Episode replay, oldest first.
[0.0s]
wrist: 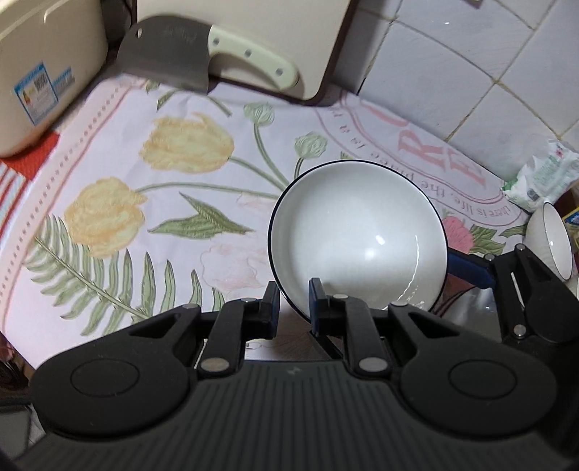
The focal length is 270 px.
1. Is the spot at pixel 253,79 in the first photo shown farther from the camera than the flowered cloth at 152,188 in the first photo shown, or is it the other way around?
The spot at pixel 253,79 in the first photo shown, it's more distant.
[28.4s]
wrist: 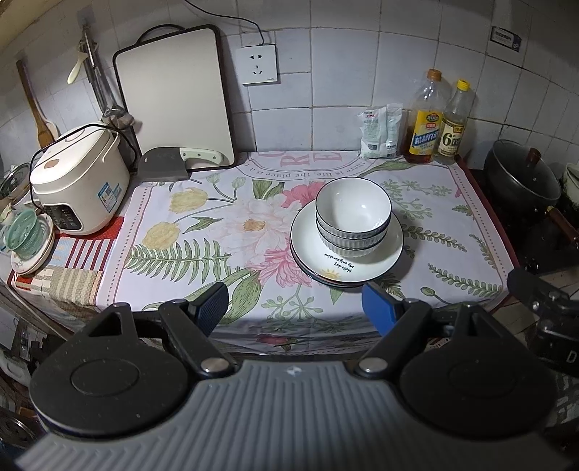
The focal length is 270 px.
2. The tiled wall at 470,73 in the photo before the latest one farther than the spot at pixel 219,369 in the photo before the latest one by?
Approximately 7.1 inches.
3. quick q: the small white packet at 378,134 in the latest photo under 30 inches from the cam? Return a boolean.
true
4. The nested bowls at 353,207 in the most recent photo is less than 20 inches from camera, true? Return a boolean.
true
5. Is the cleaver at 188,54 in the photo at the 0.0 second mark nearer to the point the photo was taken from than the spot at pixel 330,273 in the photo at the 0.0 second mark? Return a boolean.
false
